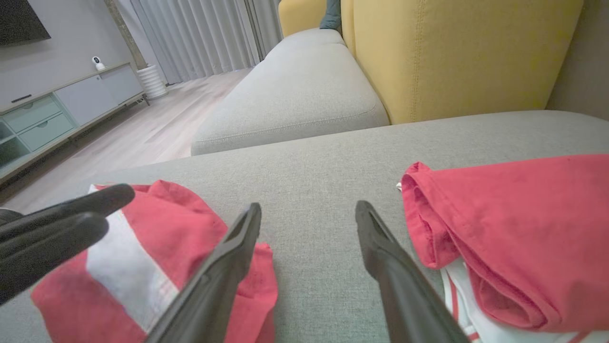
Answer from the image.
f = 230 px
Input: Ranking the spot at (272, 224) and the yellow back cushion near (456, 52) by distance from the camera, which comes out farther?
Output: yellow back cushion near (456, 52)
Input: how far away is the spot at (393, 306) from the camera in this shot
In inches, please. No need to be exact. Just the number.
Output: 3
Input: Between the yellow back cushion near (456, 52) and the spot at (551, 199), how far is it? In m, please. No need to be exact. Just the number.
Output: 0.37
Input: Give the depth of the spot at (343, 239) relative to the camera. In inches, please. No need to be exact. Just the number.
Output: 9
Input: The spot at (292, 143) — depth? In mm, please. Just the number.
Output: 429
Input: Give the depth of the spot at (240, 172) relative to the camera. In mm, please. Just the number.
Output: 364
